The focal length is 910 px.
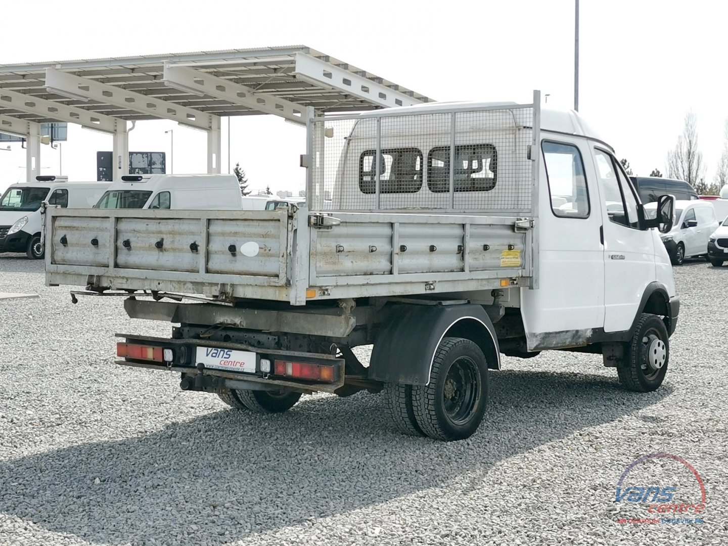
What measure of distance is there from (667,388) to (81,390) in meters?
5.46

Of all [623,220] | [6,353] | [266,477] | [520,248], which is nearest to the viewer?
[266,477]

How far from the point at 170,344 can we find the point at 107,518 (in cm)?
173

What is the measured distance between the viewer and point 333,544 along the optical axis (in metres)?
4.33

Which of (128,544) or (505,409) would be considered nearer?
(128,544)

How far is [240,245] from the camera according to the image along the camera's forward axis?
17.4ft

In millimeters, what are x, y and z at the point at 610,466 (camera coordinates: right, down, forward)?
(1568, 1234, 5766)

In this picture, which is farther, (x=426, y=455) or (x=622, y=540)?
(x=426, y=455)

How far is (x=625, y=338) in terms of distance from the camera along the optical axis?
8.18 m

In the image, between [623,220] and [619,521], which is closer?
[619,521]

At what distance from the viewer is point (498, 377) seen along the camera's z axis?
9.21 m

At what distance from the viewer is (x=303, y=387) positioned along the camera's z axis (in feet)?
18.7

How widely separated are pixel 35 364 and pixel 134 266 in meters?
4.27

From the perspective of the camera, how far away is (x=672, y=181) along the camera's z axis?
36.9 meters

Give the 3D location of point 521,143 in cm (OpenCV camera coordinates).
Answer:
(127, -104, 727)

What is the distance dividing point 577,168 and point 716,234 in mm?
20577

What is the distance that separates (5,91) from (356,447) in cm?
2931

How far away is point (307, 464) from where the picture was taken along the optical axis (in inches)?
228

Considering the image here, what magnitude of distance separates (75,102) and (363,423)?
95.4 feet

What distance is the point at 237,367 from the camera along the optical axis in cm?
598

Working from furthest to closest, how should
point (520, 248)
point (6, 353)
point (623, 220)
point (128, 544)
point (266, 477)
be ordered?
1. point (6, 353)
2. point (623, 220)
3. point (520, 248)
4. point (266, 477)
5. point (128, 544)

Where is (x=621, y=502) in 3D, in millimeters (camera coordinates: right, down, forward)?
(1435, 1277, 5047)

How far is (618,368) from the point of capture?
27.7ft
